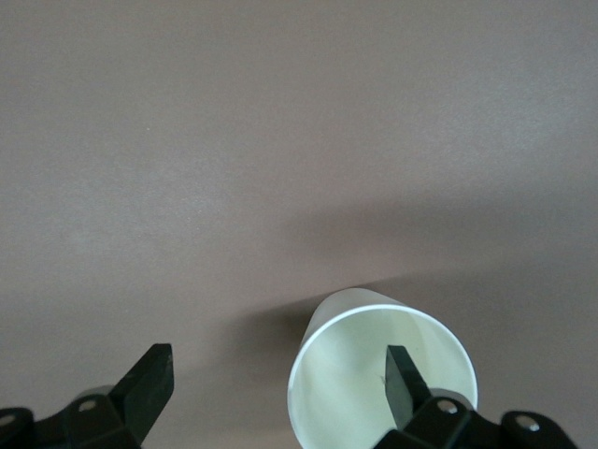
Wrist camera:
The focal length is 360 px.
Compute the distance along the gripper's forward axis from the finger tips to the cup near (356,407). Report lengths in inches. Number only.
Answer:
1.4
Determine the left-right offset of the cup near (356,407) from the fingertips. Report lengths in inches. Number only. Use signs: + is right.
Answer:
+1.6
